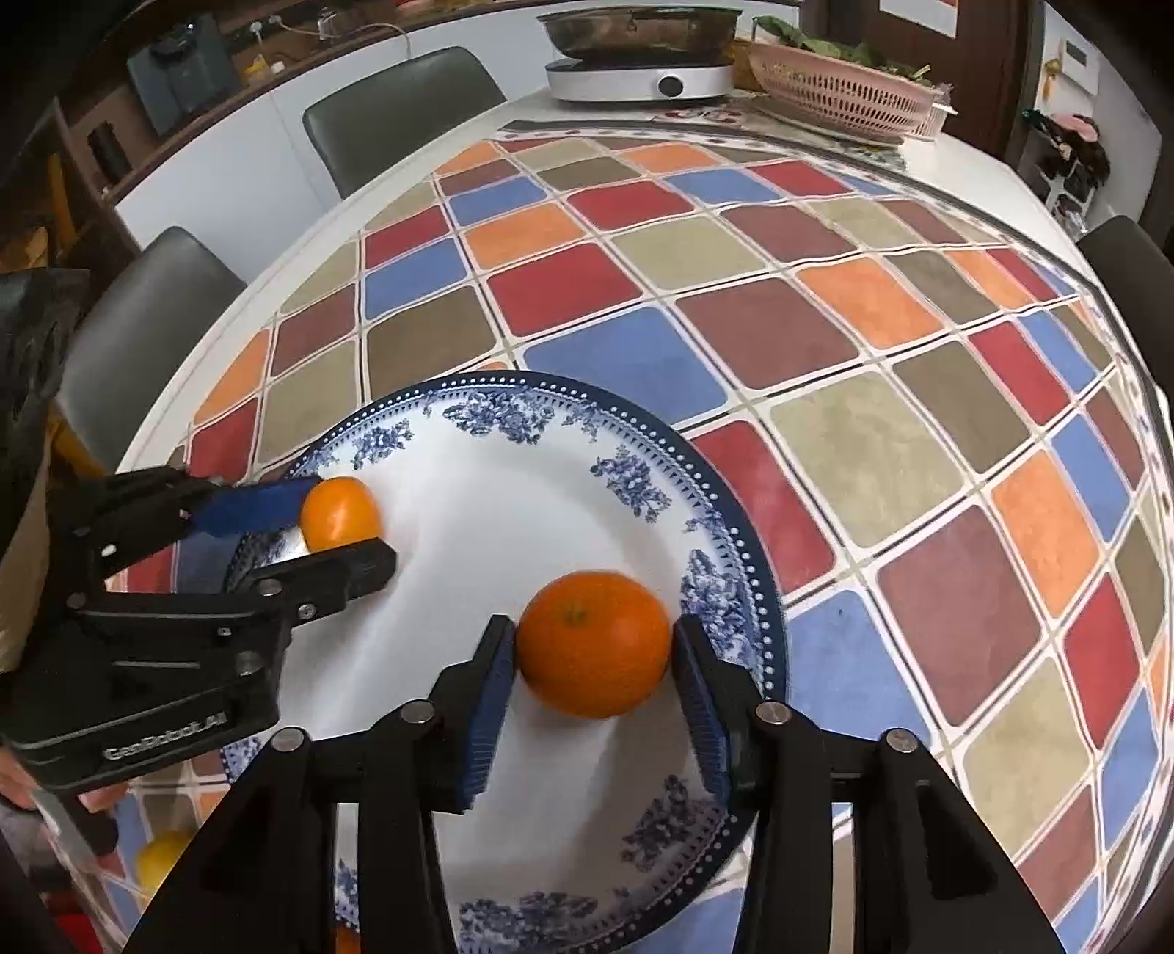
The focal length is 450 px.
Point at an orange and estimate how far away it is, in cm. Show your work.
Pixel: (593, 634)
Edge pixels: (525, 609), (660, 677)
Apparent size = sqrt((660 - 525)^2 + (677 - 609)^2) = 151 px
Actual size: about 3.7 cm
Depth = focal length * actual size / apparent size = 450 * 3.7 / 151 = 11.0 cm
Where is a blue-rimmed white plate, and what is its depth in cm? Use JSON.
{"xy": [507, 481], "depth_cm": 16.1}
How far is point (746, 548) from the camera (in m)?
0.129
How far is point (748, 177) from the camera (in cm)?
26.8
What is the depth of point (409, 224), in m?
0.289
